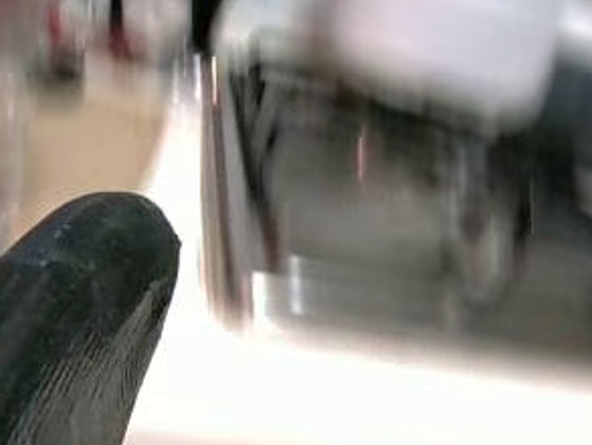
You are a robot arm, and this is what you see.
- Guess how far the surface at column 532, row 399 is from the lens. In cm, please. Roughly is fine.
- 28 centimeters
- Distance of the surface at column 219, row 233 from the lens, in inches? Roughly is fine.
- 14 inches
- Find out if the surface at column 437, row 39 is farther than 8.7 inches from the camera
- yes
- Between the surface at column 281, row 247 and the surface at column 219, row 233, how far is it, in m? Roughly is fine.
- 0.03 meters
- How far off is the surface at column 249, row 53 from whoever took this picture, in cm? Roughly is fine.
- 67 centimeters
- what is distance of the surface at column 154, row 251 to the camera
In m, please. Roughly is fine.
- 0.09 meters
